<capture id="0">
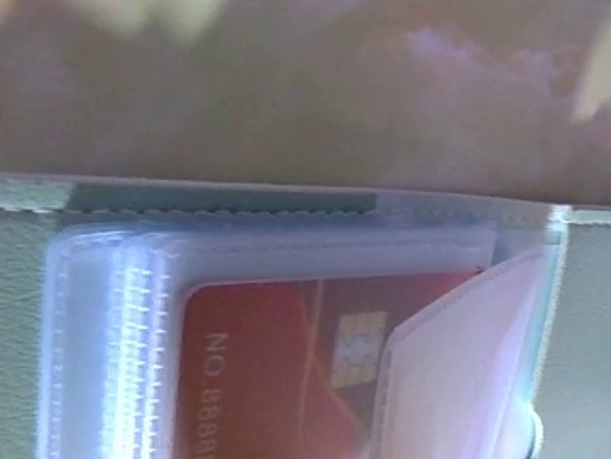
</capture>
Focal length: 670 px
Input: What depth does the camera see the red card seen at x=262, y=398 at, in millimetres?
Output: The red card seen at x=262, y=398 sits about 85 millimeters away.
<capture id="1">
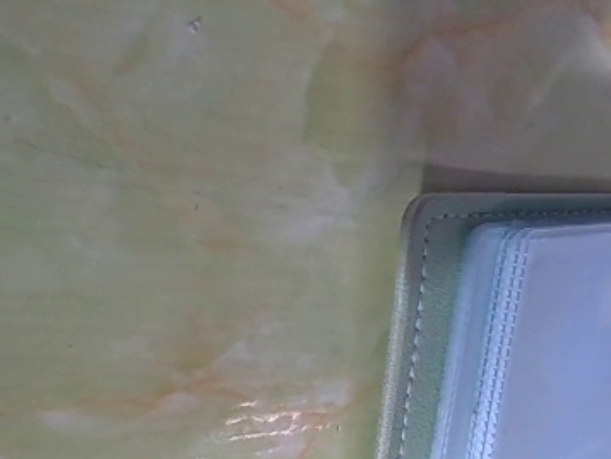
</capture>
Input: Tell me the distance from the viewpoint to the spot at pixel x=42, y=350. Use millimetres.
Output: Approximately 90 millimeters.
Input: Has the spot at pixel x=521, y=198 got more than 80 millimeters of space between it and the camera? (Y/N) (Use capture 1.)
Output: Y.
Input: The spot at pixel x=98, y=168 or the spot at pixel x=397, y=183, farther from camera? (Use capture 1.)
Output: The spot at pixel x=397, y=183 is farther.
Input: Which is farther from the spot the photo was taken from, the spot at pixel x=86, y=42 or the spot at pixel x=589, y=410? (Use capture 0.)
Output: Farther: the spot at pixel x=589, y=410
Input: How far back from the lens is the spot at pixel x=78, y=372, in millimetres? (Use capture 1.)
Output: The spot at pixel x=78, y=372 sits about 92 millimeters away.
